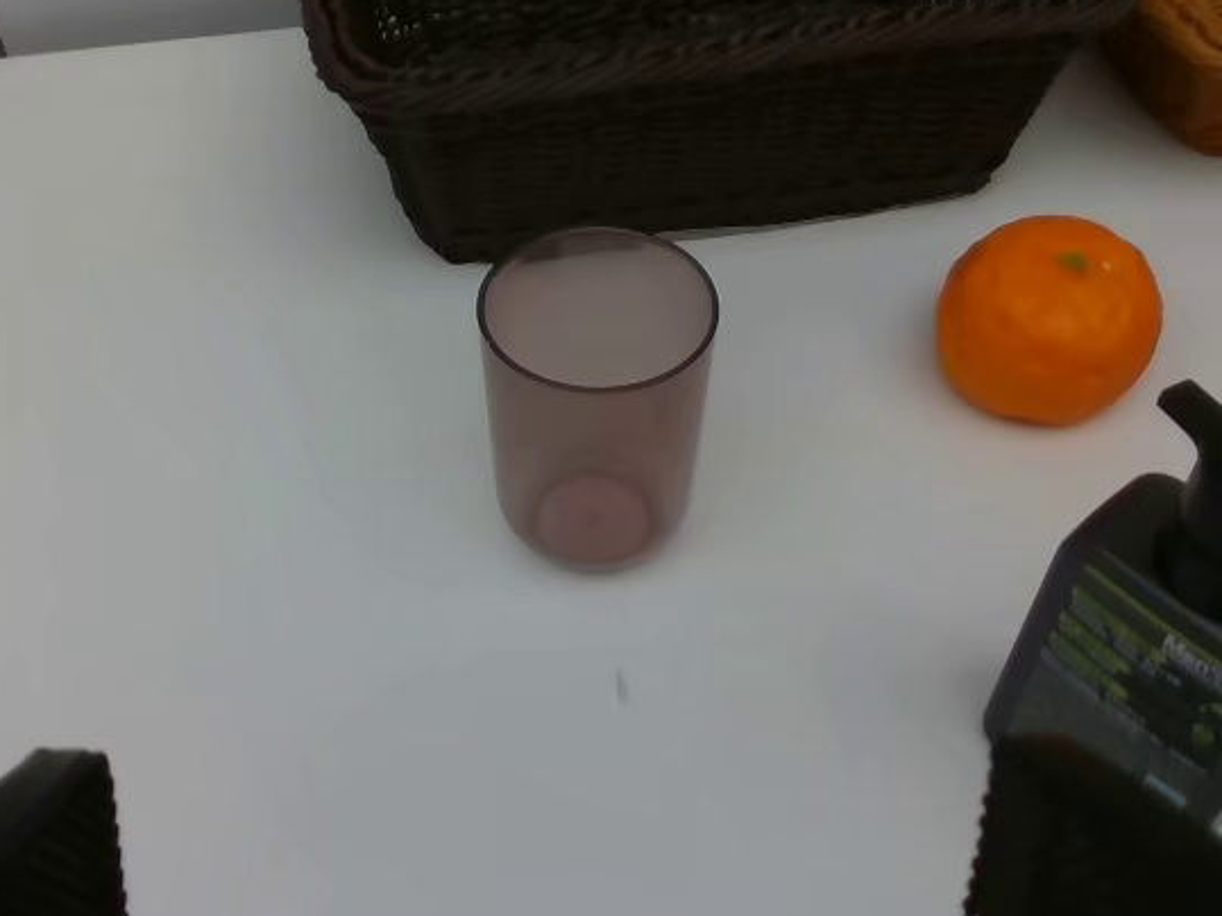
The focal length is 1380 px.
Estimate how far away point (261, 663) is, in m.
0.439
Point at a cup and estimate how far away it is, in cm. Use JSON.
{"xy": [597, 397], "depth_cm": 37.7}
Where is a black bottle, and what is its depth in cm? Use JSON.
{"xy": [1132, 658], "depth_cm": 34.0}
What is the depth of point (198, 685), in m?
0.435
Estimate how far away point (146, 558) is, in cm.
46.8
